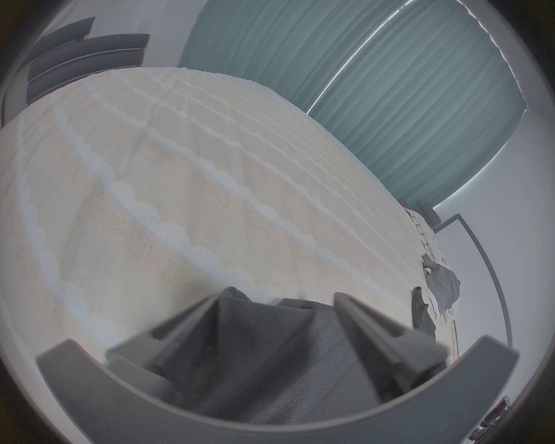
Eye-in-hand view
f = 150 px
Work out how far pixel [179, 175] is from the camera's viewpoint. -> 123 mm.
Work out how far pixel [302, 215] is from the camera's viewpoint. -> 192 mm.
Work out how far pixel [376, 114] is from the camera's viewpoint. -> 958 mm.
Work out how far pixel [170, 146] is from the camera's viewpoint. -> 134 mm.
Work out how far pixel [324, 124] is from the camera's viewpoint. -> 1158 mm.
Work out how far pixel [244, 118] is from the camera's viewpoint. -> 277 mm.
